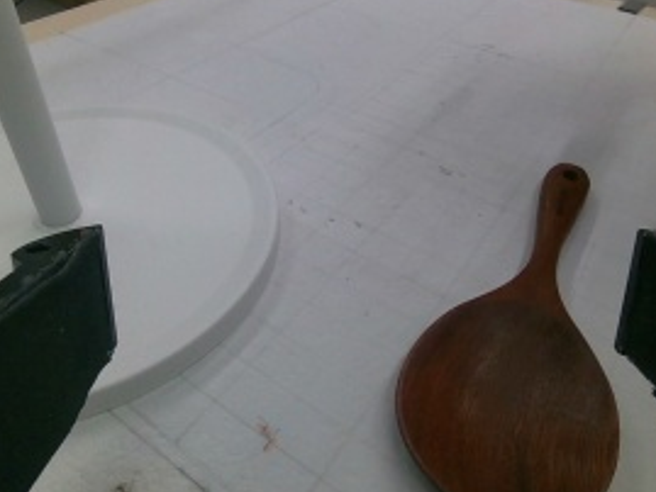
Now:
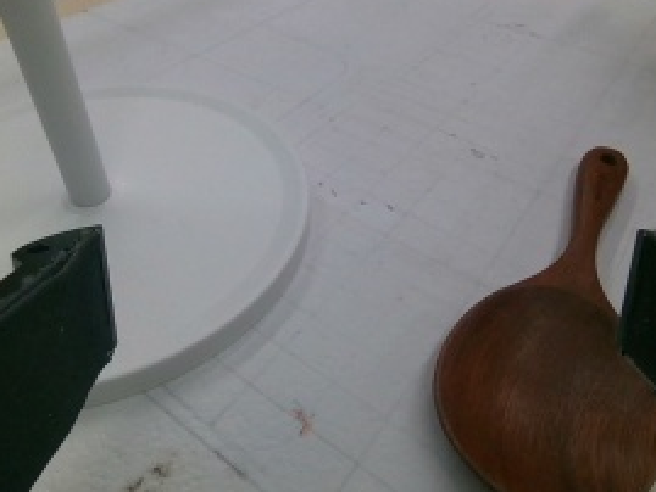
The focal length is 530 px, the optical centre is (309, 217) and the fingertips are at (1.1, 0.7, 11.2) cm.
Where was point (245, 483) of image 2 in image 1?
out of view
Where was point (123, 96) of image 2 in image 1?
[97, 116]
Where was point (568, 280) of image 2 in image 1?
[528, 293]
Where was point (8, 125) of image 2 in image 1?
out of view
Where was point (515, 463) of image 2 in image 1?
[474, 474]
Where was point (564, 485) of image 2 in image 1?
out of view
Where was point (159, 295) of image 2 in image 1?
[127, 314]
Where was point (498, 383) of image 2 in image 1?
[459, 396]
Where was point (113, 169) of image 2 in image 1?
[83, 189]
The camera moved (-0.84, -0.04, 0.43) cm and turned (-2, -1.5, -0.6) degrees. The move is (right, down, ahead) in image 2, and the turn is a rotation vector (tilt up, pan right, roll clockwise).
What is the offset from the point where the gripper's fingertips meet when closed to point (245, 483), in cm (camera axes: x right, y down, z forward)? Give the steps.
Same point in image 1: out of view, so can't triangulate
Depth ~ 16.2 cm
Right of the camera = (x - centre x) * depth / focal length = (245 - 309) * 16.2 / 530 = -2.0 cm
Down from the camera = (y - centre y) * depth / focal length = (483 - 217) * 16.2 / 530 = 8.1 cm
From the fingertips = (right, down, depth) - fingertips = (-2.0, 8.1, 16.2) - (1.1, 0.7, 11.2) = (-3.1, 7.4, 5.0) cm
Between the fingers? no
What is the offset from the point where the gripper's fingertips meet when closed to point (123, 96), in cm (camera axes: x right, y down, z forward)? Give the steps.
Same point in image 1: (97, 116)
Lens distortion: small, but the point shifts too little to triangulate reliably
Depth ~ 31.9 cm
Right of the camera ~ -11.3 cm
Down from the camera ~ -7.4 cm
From the fingertips = (right, down, depth) - fingertips = (-11.3, -7.4, 31.9) - (1.1, 0.7, 11.2) = (-12.4, -8.1, 20.7) cm
Between the fingers? no
